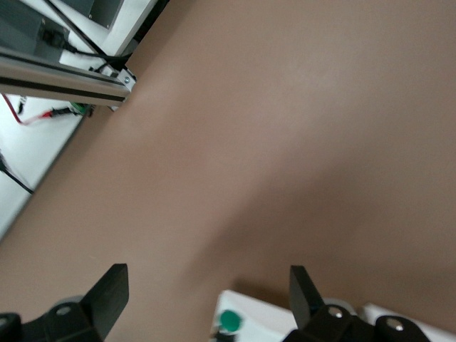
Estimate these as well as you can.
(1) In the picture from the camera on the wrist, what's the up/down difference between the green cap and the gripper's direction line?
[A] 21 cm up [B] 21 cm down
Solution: B
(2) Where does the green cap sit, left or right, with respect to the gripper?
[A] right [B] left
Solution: A
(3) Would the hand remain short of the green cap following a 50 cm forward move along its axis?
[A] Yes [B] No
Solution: B
